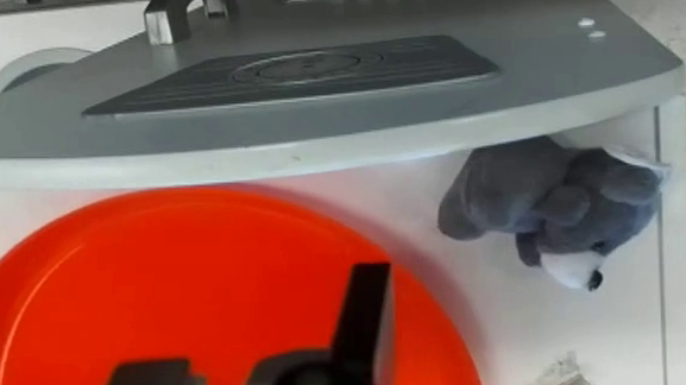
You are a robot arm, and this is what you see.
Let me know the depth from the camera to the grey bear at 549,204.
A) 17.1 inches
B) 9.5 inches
B) 9.5 inches
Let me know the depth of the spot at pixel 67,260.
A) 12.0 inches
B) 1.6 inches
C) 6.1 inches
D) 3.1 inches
A) 12.0 inches
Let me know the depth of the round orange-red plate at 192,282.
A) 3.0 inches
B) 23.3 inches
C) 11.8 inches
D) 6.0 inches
C) 11.8 inches
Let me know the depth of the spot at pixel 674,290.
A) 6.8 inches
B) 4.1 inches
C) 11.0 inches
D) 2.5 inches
C) 11.0 inches
